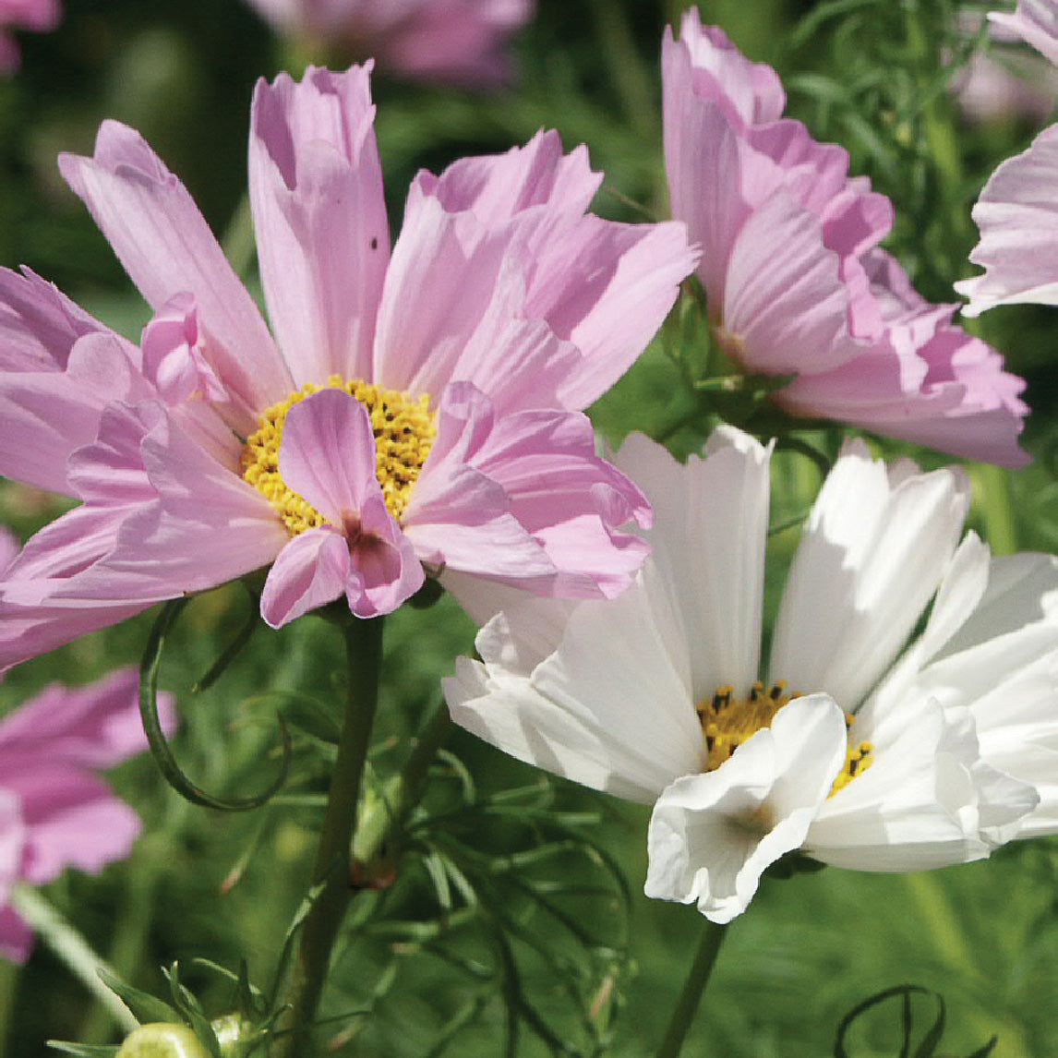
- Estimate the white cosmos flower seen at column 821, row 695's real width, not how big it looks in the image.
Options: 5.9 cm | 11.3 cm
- 5.9 cm
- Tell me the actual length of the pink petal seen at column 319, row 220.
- 3.2 cm
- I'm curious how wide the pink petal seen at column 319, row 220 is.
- 1.3 cm
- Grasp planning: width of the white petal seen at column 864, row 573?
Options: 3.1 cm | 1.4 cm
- 1.4 cm
